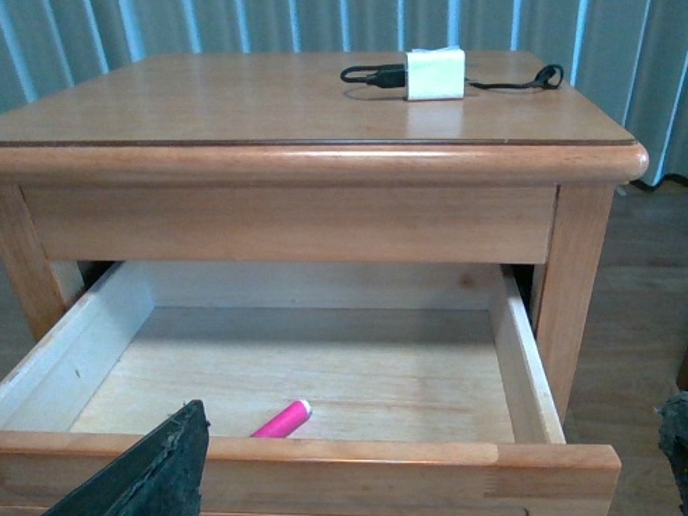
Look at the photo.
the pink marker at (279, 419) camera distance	15.9 inches
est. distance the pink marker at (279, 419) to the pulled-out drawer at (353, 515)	5.7 inches
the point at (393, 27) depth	62.0 inches
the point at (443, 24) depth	61.3 inches
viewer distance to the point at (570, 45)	60.9 inches
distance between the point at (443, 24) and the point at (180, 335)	52.2 inches
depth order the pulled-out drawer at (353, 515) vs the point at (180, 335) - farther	the point at (180, 335)
